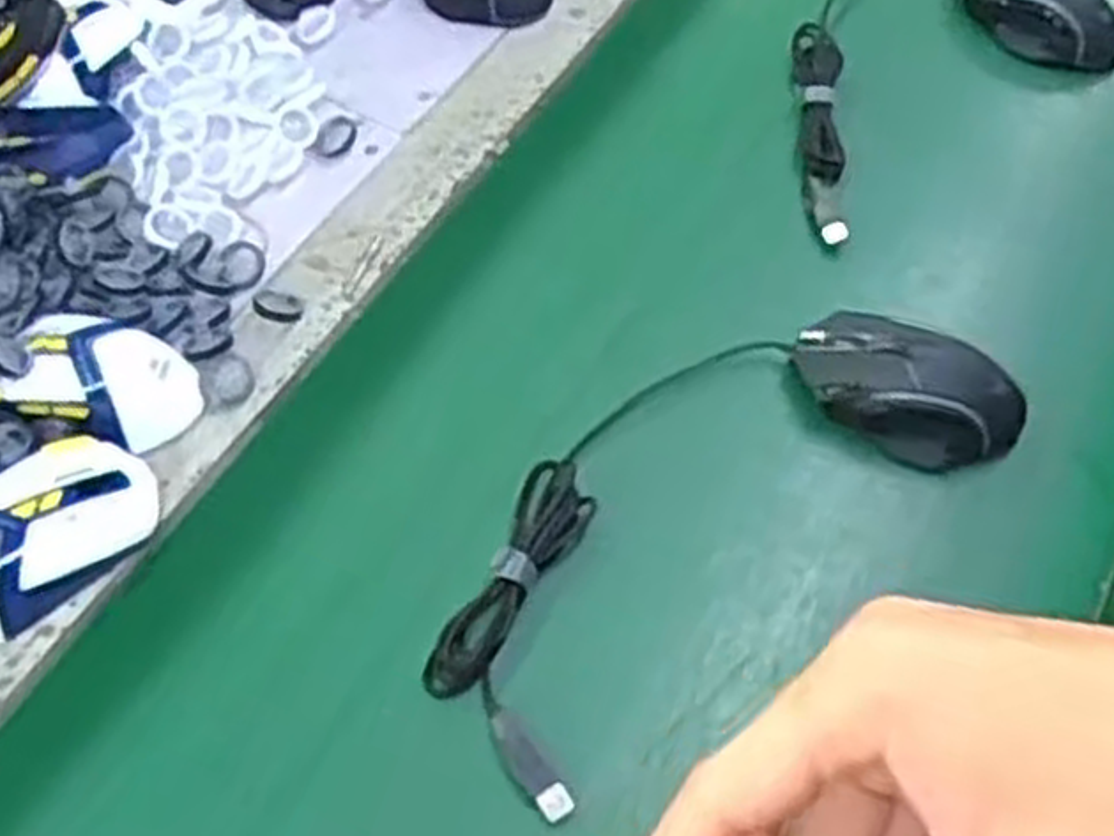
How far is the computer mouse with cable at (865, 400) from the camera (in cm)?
67.2
